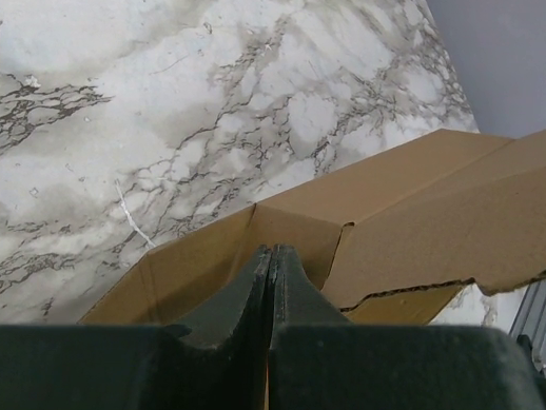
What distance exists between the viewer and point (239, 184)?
0.913 feet

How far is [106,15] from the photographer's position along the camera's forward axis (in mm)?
245

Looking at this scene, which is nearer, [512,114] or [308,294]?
[308,294]

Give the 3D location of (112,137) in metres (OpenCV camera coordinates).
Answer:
(-0.087, -0.037, 0.227)

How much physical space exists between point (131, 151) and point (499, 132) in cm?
60.6

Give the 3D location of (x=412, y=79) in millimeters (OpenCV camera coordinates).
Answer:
(174, -156, 503)

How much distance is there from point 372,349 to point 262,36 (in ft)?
1.101

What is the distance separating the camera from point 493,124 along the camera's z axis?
0.640m

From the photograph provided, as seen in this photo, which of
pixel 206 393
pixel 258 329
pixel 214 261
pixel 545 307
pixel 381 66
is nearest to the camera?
pixel 206 393

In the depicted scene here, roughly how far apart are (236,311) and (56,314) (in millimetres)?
138

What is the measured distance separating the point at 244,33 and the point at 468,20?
46.1cm

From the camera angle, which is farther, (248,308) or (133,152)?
(133,152)

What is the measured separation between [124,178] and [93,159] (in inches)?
0.72

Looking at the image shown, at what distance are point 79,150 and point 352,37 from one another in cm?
31.9

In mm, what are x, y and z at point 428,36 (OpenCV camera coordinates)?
(224, -243, 579)

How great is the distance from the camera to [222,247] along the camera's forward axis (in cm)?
18.2

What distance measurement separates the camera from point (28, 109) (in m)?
0.203

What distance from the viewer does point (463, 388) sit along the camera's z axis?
30mm

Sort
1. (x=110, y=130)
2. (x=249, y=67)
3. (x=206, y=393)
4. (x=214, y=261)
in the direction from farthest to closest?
(x=249, y=67) > (x=110, y=130) > (x=214, y=261) > (x=206, y=393)

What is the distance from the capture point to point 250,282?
104 mm

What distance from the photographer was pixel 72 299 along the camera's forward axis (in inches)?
7.66

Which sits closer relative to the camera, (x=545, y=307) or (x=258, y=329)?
(x=258, y=329)

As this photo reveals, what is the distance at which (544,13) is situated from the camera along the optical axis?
0.553 metres
